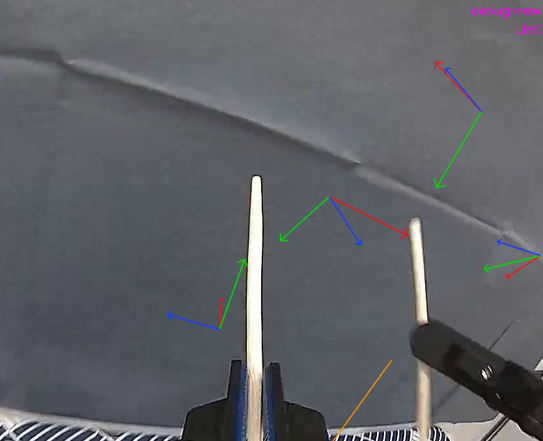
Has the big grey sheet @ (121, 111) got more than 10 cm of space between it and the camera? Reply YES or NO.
YES
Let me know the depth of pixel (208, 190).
26.0 cm
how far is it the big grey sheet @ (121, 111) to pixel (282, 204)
12.6 cm
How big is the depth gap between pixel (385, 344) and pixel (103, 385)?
8.8 cm
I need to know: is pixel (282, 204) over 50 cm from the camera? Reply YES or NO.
NO
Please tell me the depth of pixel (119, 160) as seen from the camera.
23.2 cm
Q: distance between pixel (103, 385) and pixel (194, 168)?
21.1 cm
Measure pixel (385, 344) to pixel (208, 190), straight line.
25.9 cm
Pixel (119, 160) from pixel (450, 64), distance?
25.0 cm
